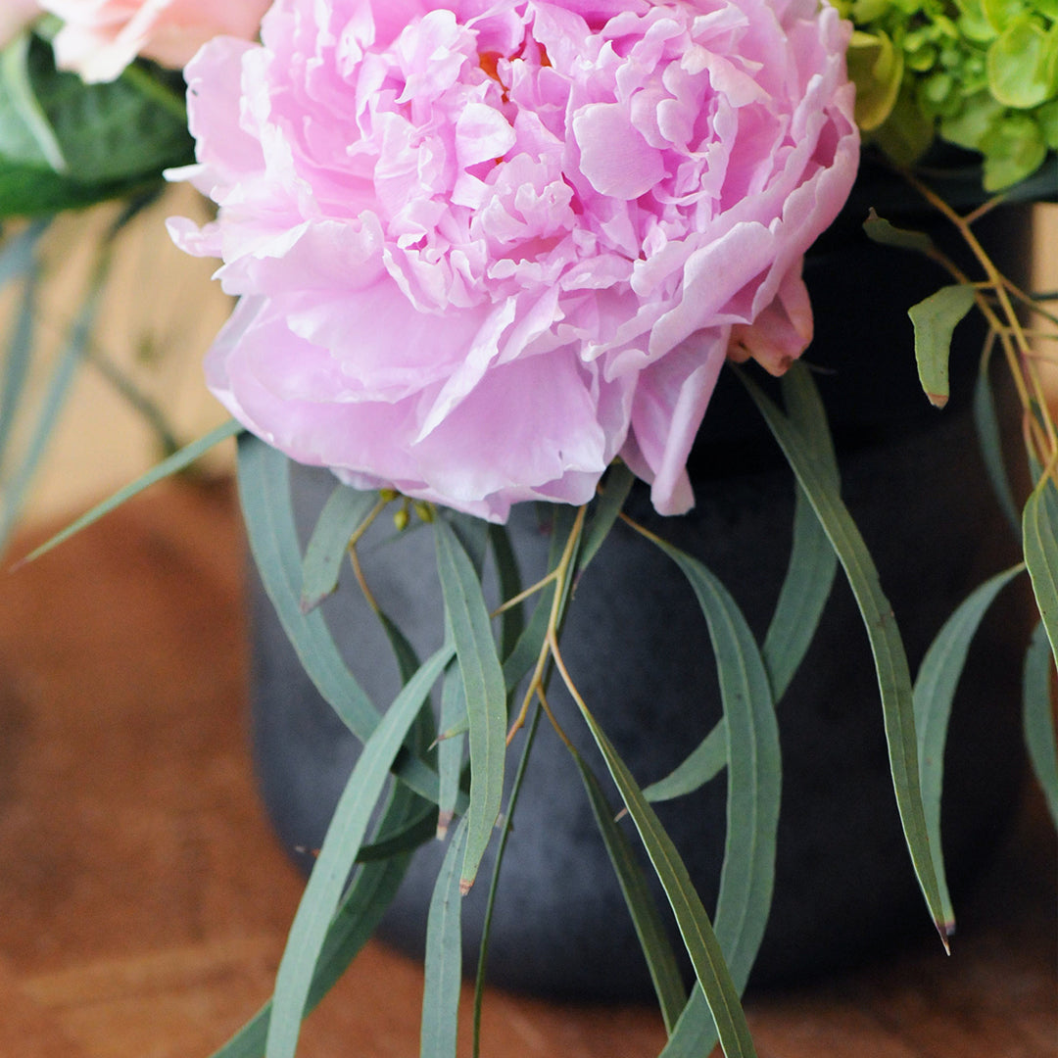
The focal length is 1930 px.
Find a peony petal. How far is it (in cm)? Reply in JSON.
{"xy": [615, 153], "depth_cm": 32.5}
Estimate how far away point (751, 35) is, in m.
0.33
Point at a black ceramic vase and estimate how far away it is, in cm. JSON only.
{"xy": [680, 687], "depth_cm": 42.0}
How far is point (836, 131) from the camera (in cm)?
34.3
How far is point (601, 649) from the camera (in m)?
0.42
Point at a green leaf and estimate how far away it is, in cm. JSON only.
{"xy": [878, 644], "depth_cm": 34.7}
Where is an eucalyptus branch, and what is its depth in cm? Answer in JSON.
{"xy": [552, 629], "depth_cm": 35.8}
